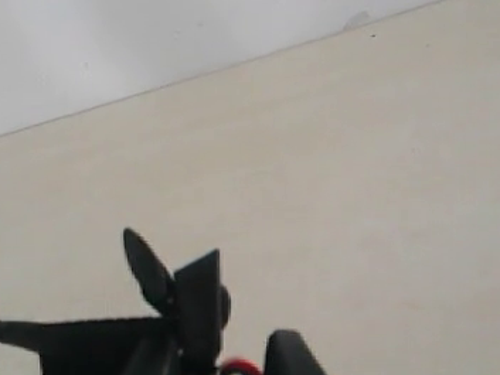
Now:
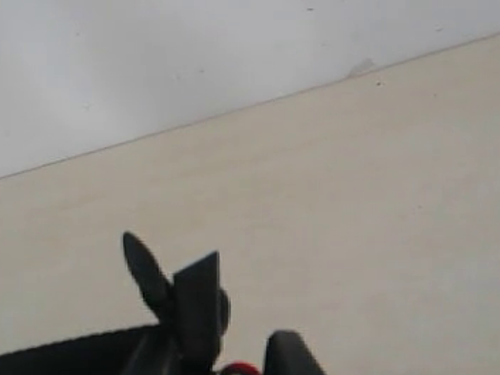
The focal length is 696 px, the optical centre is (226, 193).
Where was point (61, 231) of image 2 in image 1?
[66, 185]
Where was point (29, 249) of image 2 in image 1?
[35, 203]
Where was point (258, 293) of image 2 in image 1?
[260, 236]
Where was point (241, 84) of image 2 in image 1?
[240, 38]
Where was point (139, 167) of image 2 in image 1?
[141, 122]
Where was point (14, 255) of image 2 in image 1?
[21, 209]
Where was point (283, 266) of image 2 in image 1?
[284, 211]
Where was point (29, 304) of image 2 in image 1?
[37, 254]
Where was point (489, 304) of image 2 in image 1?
[479, 239]
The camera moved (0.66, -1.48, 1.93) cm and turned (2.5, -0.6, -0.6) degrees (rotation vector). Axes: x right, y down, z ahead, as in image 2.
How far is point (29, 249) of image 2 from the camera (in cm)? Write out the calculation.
Match in image 1: (35, 203)
Lens distortion: small
With the camera's turn undone = (35, 203) rotated by (-2.5, 0.6, 0.6) degrees = (42, 231)
Parallax in y = 231 - 249 = -18 px
Pixels from centre = 231 - 193 = 38 px
Depth = (focal length * move down - pixels from centre * move ahead) / parallax = (696 * (-1.48) - 38 * 1.93) / (-18) = (-1030.08 - 73.34) / (-18) = -1103.42 / (-18) = 61.3 cm
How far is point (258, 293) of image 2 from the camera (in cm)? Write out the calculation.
Match in image 1: (260, 236)
Lens distortion: small
With the camera's turn undone = (260, 236) rotated by (-2.5, 0.6, 0.6) degrees = (267, 267)
Parallax in y = 267 - 293 = -26 px
Pixels from centre = 267 - 193 = 74 px
Depth = (focal length * move down - pixels from centre * move ahead) / parallax = (696 * (-1.48) - 74 * 1.93) / (-26) = (-1030.08 - 142.82) / (-26) = -1172.9 / (-26) = 45.1 cm
